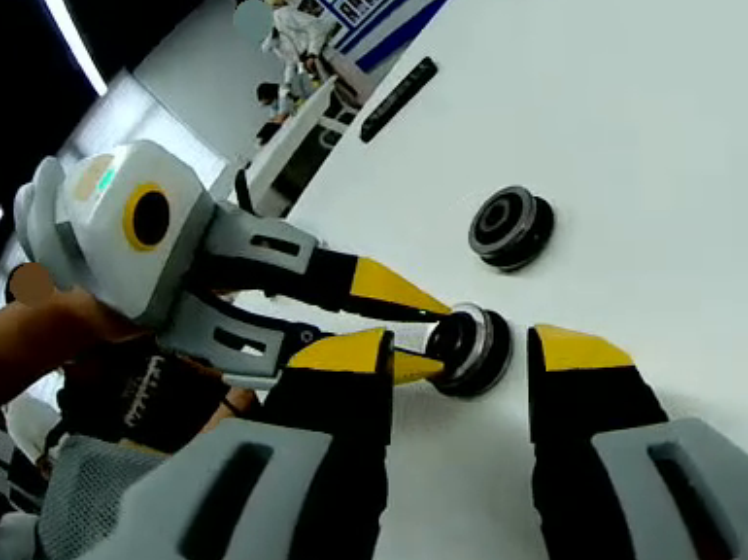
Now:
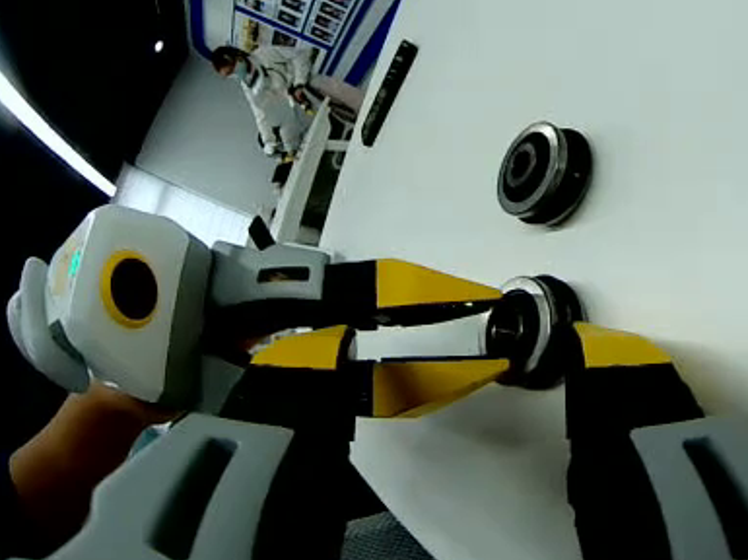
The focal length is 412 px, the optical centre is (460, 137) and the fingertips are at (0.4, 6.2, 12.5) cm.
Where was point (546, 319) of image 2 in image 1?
[480, 342]
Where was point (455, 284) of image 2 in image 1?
[416, 294]
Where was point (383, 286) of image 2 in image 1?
[359, 279]
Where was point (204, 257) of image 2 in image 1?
[208, 208]
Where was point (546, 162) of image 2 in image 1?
[516, 220]
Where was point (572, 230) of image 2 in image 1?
[520, 278]
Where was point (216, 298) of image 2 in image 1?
[209, 245]
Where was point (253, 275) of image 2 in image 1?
[248, 236]
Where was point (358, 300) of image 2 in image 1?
[335, 284]
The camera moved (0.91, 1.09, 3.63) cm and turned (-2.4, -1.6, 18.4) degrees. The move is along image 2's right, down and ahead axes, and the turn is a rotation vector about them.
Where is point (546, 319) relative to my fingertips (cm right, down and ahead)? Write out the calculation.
Match in image 1: (480, 342)
Lens distortion: too large to triangulate
Depth ≈ 12.5 cm
Right of the camera ≈ 2.8 cm
Down from the camera ≈ 6.1 cm
Offset = (right, down, depth) - fingertips = (2.8, 6.1, 12.5) - (0.4, 6.2, 12.5) = (2.4, -0.1, 0.0) cm
If I closed now, would that point be between the fingertips? maybe
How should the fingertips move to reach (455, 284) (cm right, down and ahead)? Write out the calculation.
Match in image 1: (416, 294)
Lens distortion: small
With the camera's turn undone = (416, 294) rotated by (2.4, 1.6, -18.4) degrees = (476, 279)
Shift in x = 476 - 455 = 21 px
Pixels from centre = 476 - 460 = 16 px
Depth = (focal length × move right - pixels from centre × move ahead) / shift = (412 × 0.91 - 16 × 3.63) / 21 = (374.92 - 58.08) / 21 = 316.84 / 21 = 15.1 cm
Right of the camera ≈ -0.2 cm
Down from the camera ≈ 5.7 cm
Offset = (right, down, depth) - fingertips = (-0.2, 5.7, 15.1) - (0.4, 6.2, 12.5) = (-0.6, -0.5, 2.6) cm
If I closed now, would that point be between the fingertips? no
